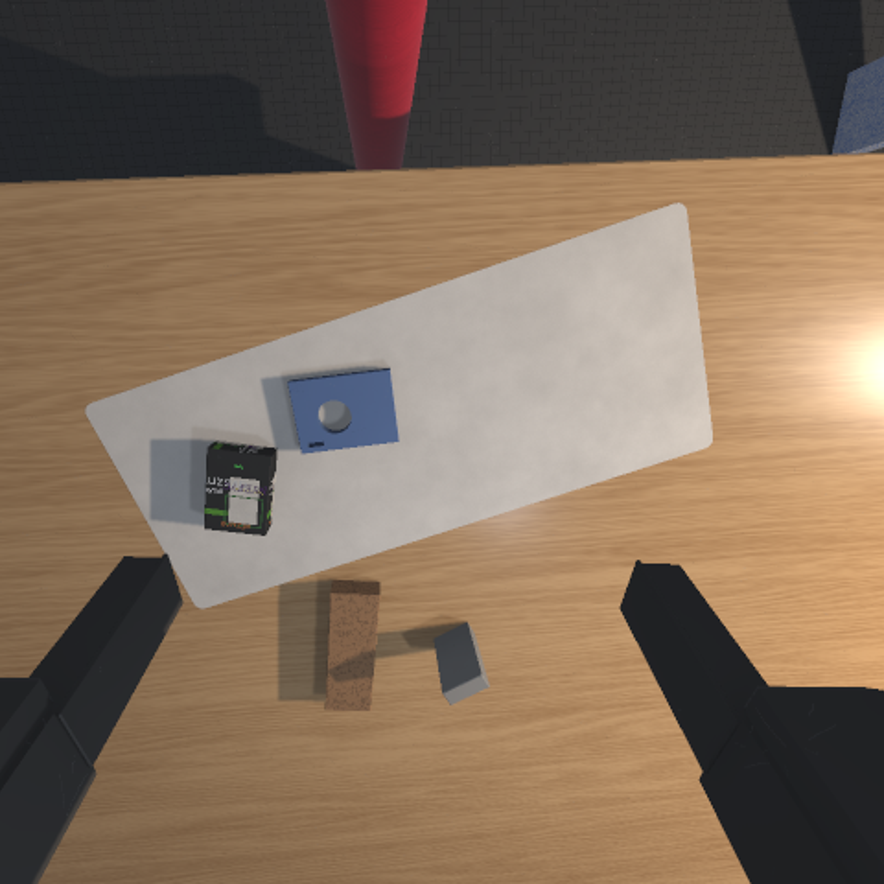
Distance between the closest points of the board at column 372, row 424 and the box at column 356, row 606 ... 5.6 in
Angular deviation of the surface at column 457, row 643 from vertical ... 0 deg
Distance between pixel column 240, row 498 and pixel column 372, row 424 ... 5.4 in
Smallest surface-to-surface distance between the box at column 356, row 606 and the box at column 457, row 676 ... 2.5 in
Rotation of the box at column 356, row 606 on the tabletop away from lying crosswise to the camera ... 84 deg
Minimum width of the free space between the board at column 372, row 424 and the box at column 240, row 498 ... 0.9 in
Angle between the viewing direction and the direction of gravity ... 19 deg
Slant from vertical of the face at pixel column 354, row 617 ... 90 deg
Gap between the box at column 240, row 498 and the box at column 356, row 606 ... 3.4 in
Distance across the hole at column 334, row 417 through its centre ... 1.2 in
